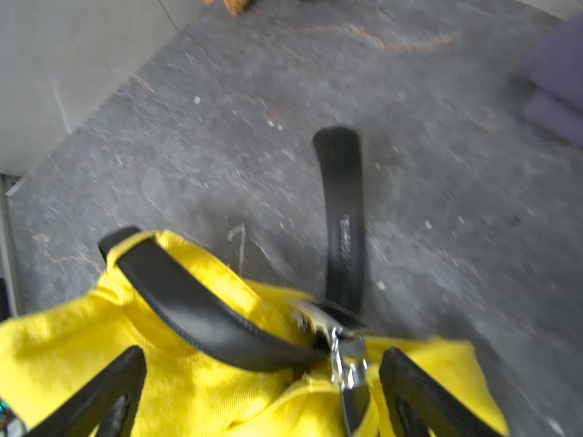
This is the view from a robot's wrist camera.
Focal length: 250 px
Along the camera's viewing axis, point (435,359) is 176 millimeters out.
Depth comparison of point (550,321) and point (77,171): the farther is point (77,171).
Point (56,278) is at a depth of 317 millimeters.
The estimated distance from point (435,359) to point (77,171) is 508 millimeters.
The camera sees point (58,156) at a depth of 382 millimeters.
